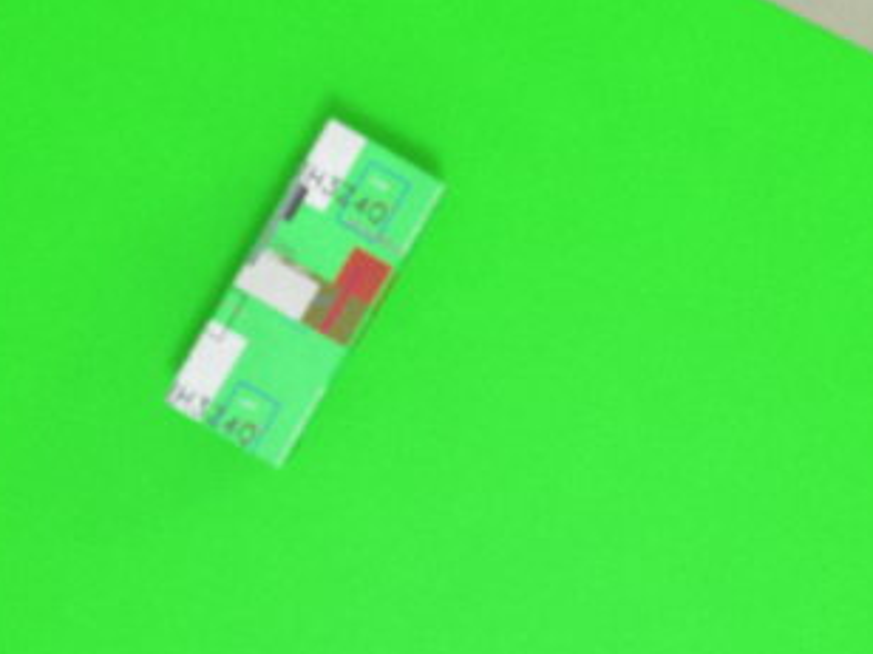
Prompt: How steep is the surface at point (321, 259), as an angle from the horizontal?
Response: Around 0 deg

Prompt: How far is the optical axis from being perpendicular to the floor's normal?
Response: Around 89 deg

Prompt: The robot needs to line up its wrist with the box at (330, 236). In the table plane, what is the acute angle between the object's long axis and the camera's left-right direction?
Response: Around 60 deg

